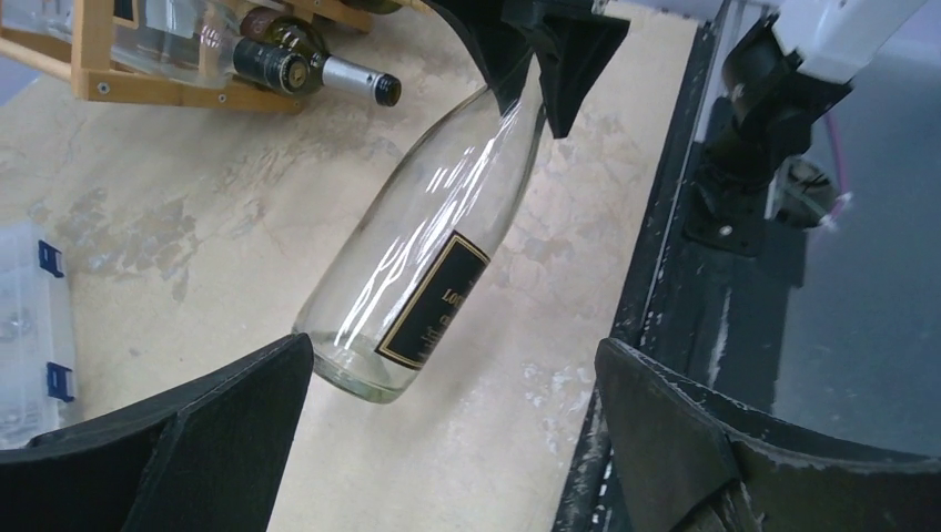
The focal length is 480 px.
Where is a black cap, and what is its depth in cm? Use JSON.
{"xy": [386, 85], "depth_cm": 42.6}
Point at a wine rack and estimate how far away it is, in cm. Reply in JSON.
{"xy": [102, 80], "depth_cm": 32.8}
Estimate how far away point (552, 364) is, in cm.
40.4
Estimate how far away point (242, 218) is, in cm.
46.7
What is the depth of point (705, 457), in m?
0.079
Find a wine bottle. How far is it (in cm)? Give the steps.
Position in the image: (383, 304)
Opposite edges: (382, 188), (490, 260)
Apparent span = √((490 - 382)² + (260 - 188)²) = 130 px
Real span ≈ 7.8 cm
Depth = focal length · real span / apparent span = 480 · 7.8 / 130 = 28.8 cm
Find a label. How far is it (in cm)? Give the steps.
Position in the image: (410, 340)
Opposite edges: (396, 361), (473, 245)
Apparent span = √((473 - 396)² + (361 - 245)²) = 139 px
Real span ≈ 7.9 cm
Depth = focal length · real span / apparent span = 480 · 7.9 / 139 = 27.3 cm
